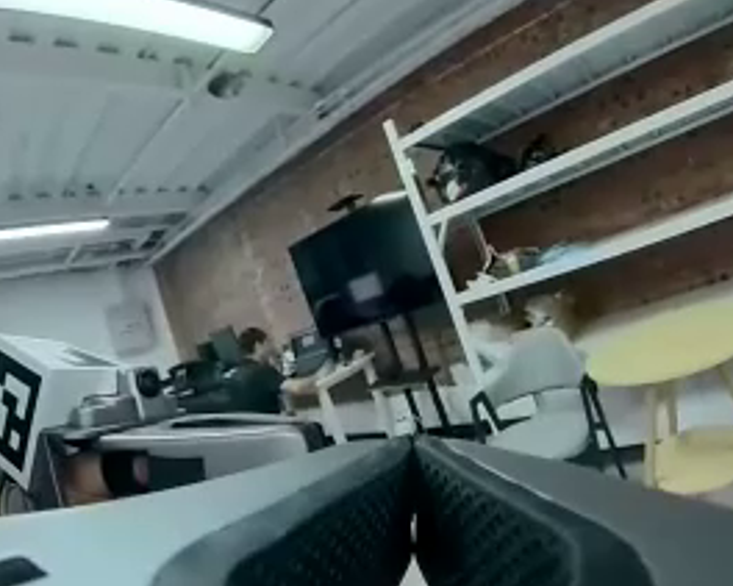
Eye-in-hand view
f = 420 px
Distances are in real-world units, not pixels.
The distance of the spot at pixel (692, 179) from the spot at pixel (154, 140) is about 3.66 metres.
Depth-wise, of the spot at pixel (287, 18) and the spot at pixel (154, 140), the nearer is the spot at pixel (287, 18).
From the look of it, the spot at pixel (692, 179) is 1.76 metres from the camera.
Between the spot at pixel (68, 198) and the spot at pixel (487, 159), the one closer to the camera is the spot at pixel (487, 159).
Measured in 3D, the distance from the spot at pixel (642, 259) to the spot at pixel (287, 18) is 2.54 metres.
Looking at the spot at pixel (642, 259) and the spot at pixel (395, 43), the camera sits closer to the spot at pixel (642, 259).
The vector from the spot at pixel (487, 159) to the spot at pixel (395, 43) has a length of 1.40 metres.
